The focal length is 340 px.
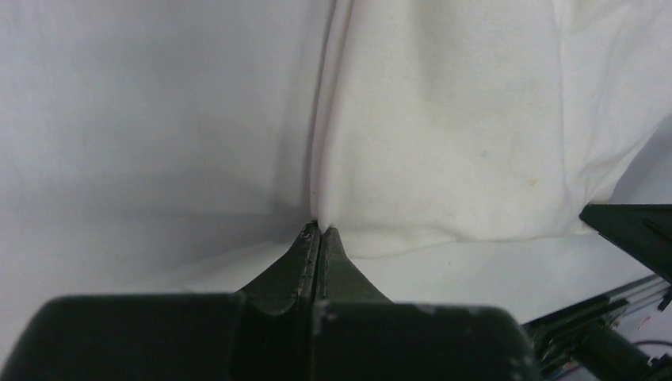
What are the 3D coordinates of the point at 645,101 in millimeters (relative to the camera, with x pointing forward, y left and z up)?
(236, -217, 65)

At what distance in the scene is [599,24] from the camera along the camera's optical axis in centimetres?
18.3

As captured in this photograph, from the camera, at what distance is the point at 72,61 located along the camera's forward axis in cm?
9.1

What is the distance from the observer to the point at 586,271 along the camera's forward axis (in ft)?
1.184

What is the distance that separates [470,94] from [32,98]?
163 mm

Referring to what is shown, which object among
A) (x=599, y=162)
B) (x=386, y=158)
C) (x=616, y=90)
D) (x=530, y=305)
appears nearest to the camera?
(x=386, y=158)

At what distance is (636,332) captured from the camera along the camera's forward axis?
23.92 inches

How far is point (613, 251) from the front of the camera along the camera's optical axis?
0.368 meters

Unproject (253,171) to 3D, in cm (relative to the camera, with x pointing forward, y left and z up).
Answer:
(13.1, 3.1, 0.9)

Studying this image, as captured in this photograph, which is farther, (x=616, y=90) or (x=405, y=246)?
(x=616, y=90)

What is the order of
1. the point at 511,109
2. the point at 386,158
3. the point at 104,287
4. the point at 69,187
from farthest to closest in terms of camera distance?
the point at 511,109 > the point at 386,158 > the point at 104,287 > the point at 69,187

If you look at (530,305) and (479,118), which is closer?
(479,118)

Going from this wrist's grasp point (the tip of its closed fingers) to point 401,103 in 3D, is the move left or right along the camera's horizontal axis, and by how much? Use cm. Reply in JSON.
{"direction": "right", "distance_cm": 3.4}

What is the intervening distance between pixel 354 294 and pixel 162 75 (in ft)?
0.277

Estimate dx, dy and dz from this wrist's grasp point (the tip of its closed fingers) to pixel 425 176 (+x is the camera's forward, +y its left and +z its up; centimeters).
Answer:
(2.5, -5.2, 2.6)

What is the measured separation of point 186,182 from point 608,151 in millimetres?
279

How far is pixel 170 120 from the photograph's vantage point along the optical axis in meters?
0.109

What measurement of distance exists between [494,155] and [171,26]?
168 mm

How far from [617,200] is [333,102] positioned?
1.031 ft

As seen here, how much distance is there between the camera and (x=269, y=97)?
120 mm

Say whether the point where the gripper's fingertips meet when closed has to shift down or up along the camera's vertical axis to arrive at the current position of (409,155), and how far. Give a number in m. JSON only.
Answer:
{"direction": "up", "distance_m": 0.036}

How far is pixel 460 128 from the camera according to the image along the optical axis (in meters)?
0.171

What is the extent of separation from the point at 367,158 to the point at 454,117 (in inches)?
1.97

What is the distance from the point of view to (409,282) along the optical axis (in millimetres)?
218

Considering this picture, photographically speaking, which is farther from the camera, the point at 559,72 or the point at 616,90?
the point at 616,90

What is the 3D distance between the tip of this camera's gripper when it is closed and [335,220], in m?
0.013

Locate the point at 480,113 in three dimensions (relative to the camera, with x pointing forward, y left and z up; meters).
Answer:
(0.171, -0.073, 0.041)
